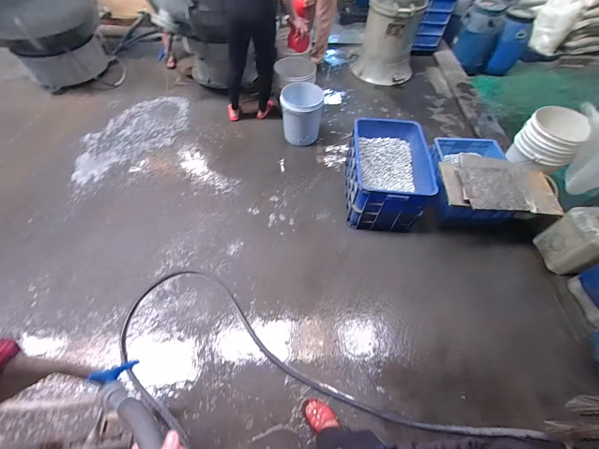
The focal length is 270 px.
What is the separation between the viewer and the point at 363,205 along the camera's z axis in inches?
62.65

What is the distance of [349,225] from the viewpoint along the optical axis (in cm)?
178.5

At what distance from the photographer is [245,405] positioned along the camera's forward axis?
1243mm

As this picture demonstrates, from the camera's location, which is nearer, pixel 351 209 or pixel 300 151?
pixel 351 209

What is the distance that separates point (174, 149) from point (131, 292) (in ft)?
3.97

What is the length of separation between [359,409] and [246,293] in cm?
78.3

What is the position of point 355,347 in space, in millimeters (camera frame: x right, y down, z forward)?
(283, 621, 1375)

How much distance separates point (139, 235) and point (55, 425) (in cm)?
97.2

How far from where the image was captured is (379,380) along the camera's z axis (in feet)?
4.38

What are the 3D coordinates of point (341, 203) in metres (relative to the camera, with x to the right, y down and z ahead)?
(0.285, -0.139, 1.842)

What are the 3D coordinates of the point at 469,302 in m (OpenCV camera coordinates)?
(0.946, 0.435, 1.517)

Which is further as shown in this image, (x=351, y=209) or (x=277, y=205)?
(x=277, y=205)

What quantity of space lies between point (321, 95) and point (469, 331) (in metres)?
1.81

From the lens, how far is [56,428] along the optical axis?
1.19 m

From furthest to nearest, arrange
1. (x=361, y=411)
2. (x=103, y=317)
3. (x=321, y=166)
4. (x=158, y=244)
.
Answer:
(x=321, y=166)
(x=158, y=244)
(x=103, y=317)
(x=361, y=411)

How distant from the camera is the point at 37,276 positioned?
159.0 cm

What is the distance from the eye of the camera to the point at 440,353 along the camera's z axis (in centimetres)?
144.4

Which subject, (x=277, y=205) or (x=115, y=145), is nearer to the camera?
(x=277, y=205)

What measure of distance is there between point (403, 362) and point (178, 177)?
190.4 centimetres

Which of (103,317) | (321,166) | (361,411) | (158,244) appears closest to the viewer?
(361,411)

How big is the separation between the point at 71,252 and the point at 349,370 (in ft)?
5.80

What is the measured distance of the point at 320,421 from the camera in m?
1.19

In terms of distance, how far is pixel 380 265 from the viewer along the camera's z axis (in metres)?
1.62
